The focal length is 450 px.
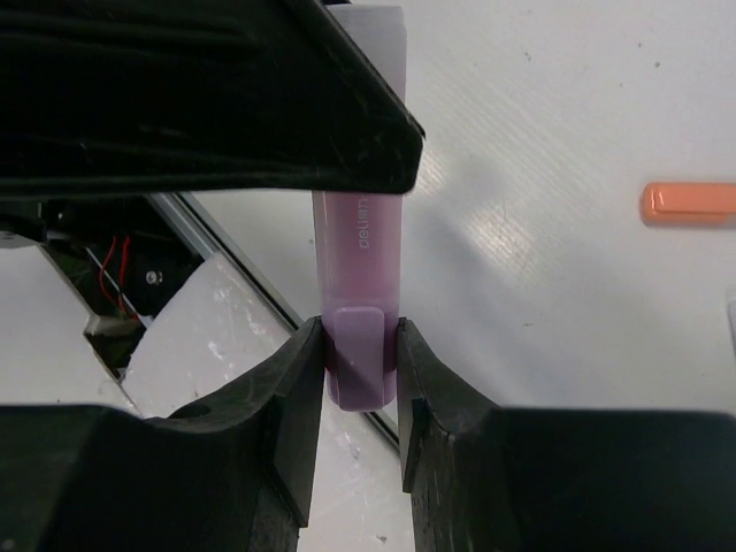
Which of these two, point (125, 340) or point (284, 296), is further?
point (125, 340)

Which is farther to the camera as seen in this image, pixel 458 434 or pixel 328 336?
pixel 328 336

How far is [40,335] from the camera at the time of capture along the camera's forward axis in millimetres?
406

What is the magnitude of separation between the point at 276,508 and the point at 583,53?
1.037 feet

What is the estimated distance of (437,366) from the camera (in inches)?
3.95

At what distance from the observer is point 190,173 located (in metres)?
0.08

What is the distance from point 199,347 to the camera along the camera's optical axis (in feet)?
1.15

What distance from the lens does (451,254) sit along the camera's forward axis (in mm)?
302

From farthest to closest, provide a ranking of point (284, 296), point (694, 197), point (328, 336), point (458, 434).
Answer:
point (284, 296) > point (694, 197) > point (328, 336) > point (458, 434)

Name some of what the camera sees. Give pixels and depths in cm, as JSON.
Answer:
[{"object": "purple highlighter", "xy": [359, 265], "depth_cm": 12.3}]

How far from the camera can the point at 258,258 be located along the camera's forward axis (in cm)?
34.5

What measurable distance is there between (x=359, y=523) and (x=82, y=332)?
0.29 m

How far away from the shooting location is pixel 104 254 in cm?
38.1

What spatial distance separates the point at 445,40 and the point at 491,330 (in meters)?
0.20

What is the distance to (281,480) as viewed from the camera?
0.255 feet

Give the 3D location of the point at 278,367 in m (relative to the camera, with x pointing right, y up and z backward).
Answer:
(-0.022, -0.021, -0.099)

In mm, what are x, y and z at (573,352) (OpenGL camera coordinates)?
(120, -49, -276)

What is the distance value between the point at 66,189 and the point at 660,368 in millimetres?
295
